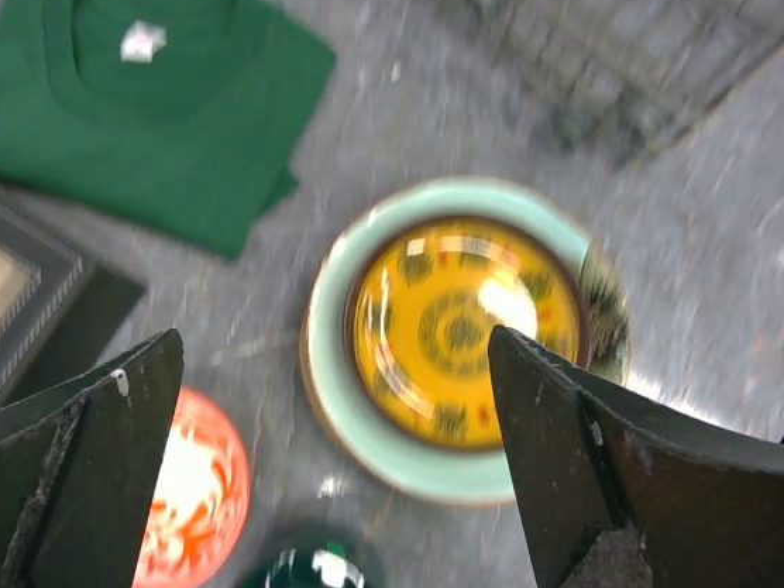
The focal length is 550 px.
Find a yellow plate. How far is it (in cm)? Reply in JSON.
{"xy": [453, 278], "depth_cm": 35.8}
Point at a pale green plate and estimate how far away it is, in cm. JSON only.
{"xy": [427, 473], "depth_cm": 32.3}
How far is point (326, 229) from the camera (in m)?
0.398
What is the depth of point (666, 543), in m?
0.069
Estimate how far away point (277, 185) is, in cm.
40.1
